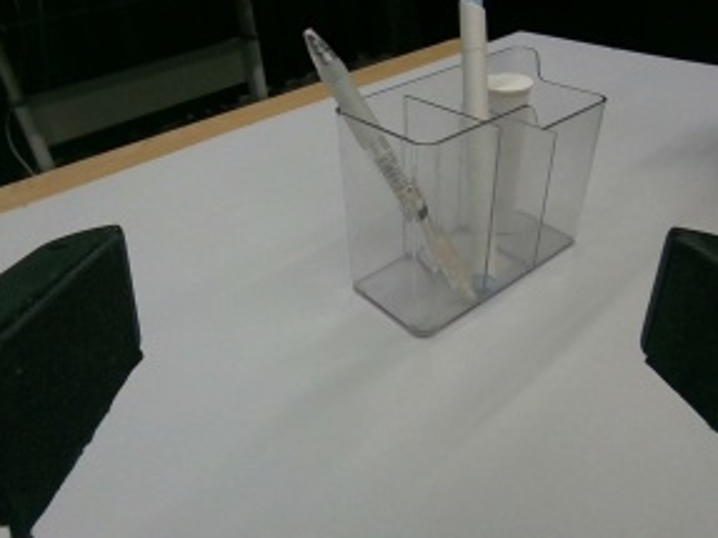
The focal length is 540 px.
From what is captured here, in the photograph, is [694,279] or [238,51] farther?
[238,51]

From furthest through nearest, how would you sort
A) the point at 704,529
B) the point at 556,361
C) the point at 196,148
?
the point at 196,148
the point at 556,361
the point at 704,529

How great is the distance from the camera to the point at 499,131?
8.81 inches

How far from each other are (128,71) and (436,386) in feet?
5.824

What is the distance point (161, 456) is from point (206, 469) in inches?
0.82

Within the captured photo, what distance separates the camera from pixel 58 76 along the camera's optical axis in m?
1.746

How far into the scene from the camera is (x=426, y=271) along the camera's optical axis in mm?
249

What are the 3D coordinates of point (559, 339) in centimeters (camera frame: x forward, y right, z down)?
(25.9, 9.5, 3.3)

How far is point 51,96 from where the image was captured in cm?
156.0

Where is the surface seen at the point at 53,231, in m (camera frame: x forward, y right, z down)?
(0.370, -0.212, -0.026)

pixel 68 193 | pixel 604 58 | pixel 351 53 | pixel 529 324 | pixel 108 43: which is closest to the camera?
pixel 529 324

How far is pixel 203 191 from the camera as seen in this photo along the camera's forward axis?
1.319 feet

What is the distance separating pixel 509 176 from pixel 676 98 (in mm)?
346

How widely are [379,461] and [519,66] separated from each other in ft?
0.721

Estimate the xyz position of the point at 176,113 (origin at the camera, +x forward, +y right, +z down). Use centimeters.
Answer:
(203.7, -69.2, -58.8)

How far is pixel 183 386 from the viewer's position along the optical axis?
0.248 m

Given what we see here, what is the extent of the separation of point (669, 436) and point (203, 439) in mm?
186

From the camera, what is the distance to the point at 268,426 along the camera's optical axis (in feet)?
0.745

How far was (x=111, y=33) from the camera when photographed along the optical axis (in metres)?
1.792

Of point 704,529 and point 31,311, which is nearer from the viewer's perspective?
point 31,311

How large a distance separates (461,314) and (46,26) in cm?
190.0

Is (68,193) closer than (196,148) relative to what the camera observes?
Yes

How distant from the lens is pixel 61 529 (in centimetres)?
19.5
